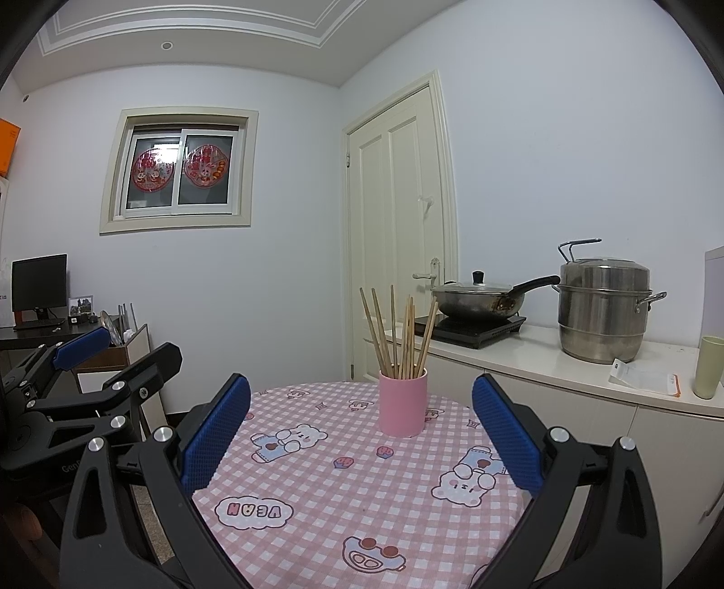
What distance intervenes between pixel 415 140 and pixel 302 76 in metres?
1.221

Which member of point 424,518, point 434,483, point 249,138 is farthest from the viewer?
point 249,138

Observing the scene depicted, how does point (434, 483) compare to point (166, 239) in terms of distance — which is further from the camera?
point (166, 239)

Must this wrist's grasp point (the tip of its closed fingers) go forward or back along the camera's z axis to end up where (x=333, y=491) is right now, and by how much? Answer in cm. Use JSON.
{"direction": "forward", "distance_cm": 16.1}

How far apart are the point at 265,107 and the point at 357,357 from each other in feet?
6.310

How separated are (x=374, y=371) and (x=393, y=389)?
55.93 inches

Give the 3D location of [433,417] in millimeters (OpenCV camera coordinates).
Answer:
(136, 225, 474)

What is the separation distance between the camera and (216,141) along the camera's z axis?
1.519 m

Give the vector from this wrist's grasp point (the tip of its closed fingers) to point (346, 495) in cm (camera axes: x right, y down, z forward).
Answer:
(-1.8, 21.0, 15.4)

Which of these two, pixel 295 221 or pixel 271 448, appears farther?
pixel 295 221

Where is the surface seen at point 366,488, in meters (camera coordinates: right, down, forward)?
(0.008, 0.245, 0.297)

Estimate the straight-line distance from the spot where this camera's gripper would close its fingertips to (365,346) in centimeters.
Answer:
175.2

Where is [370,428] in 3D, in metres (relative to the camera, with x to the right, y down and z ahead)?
(0.019, 0.230, 0.449)

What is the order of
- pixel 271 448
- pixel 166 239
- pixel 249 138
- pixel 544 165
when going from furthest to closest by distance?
pixel 249 138 → pixel 166 239 → pixel 544 165 → pixel 271 448

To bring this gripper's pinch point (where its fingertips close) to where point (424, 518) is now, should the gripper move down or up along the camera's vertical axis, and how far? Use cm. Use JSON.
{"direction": "down", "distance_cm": 21.2}

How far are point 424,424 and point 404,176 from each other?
1320 millimetres

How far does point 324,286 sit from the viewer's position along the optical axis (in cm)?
195.7

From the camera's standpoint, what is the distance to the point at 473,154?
1052 millimetres

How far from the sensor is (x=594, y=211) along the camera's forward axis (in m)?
0.666

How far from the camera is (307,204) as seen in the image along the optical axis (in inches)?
72.62

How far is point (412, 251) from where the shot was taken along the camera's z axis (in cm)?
142.0

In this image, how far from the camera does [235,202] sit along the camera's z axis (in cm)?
163.8

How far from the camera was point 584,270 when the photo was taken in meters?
0.486

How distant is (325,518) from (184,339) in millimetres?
1583

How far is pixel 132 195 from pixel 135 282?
0.573 metres

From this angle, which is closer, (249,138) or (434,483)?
(434,483)

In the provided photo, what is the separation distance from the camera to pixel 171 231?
4.504ft
